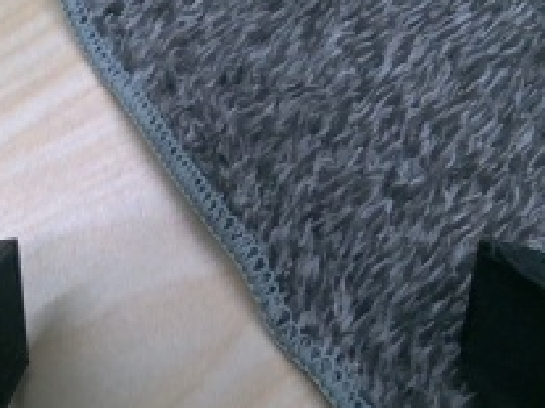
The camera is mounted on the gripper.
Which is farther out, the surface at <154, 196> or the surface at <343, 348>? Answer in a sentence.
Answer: The surface at <154, 196> is further.
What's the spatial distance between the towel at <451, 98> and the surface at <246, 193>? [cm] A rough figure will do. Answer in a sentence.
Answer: They're about 4 centimetres apart.
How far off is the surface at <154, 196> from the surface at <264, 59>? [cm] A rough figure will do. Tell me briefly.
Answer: Estimated: 3 centimetres.
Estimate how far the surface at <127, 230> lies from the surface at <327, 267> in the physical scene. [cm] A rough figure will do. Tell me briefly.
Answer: About 4 centimetres.
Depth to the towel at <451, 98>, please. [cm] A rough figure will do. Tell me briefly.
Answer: Close to 11 centimetres.
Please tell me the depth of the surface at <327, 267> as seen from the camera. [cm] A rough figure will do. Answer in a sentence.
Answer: Its depth is about 10 centimetres.
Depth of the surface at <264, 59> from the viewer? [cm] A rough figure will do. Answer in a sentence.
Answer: That's 11 centimetres.
